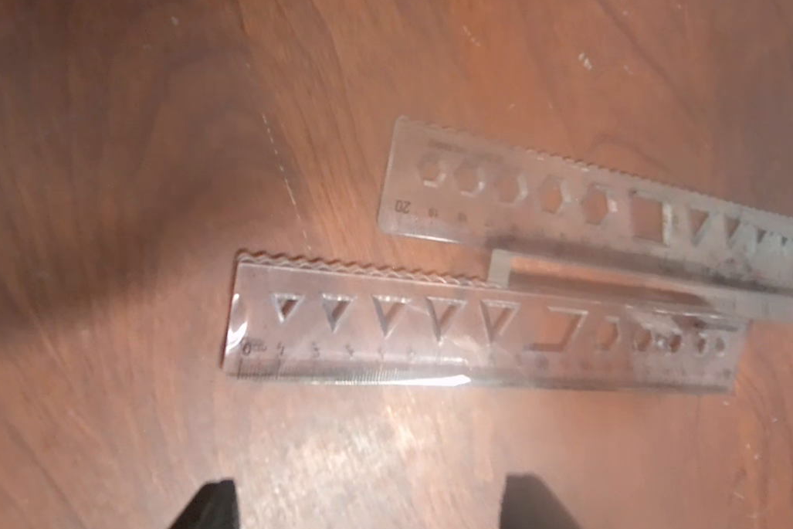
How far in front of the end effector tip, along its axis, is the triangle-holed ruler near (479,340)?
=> 6.8 cm ahead.
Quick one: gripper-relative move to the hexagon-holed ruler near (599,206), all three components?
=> Looks like 7.7 cm to the right, 0.4 cm up and 9.7 cm forward.
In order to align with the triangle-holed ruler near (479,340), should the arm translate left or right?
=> That's right.
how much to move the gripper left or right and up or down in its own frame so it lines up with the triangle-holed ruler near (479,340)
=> The alignment correction needed for the triangle-holed ruler near (479,340) in the gripper frame is 3.3 cm to the right and 2.7 cm down.
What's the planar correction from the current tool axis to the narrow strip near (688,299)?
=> The sideways and vertical offset from the gripper's axis to the narrow strip near (688,299) is 12.2 cm to the right and 3.7 cm down.
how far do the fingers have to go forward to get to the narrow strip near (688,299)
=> 10.1 cm along the approach axis.
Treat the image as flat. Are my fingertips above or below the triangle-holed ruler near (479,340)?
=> In the image, the fingertips are below the triangle-holed ruler near (479,340).
